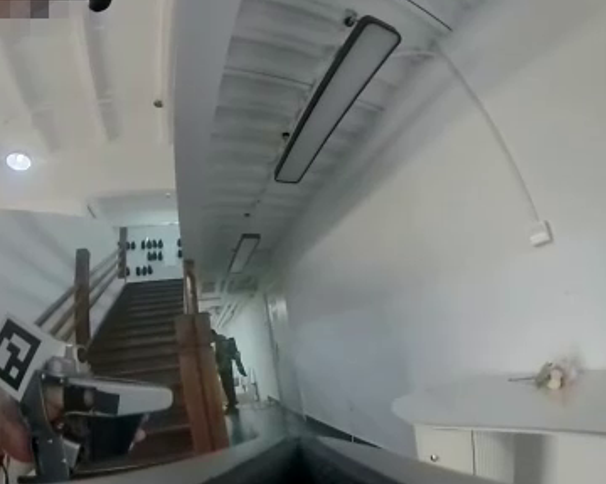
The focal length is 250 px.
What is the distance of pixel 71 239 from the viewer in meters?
2.681

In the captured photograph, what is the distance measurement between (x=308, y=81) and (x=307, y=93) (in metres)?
0.091

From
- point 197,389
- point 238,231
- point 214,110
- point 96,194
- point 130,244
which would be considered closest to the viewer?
point 197,389

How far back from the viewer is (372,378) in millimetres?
1783

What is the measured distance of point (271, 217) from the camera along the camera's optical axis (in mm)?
3151

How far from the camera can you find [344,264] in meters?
2.268

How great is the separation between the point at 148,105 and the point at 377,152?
190.13 inches

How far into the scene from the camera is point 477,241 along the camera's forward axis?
1177mm

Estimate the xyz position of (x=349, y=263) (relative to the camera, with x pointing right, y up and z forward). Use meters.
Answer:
(0.402, -0.175, 2.197)

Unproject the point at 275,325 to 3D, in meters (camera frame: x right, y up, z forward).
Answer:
(-0.463, -1.361, 4.008)

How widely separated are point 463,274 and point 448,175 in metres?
0.558

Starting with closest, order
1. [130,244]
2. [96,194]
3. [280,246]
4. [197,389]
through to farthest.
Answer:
[197,389]
[280,246]
[96,194]
[130,244]

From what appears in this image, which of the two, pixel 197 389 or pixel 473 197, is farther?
pixel 473 197

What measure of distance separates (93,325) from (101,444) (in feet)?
11.989

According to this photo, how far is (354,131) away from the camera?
6.877ft

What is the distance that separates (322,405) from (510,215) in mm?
2586

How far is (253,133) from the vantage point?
1951 millimetres

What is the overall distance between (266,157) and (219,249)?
6.223ft

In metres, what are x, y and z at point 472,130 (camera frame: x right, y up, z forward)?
(0.872, 0.633, 1.221)

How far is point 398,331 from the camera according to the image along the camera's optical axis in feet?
5.273

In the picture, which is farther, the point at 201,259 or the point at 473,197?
the point at 201,259

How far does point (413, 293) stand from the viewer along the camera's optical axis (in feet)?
5.018

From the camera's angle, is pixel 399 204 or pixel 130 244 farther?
pixel 130 244
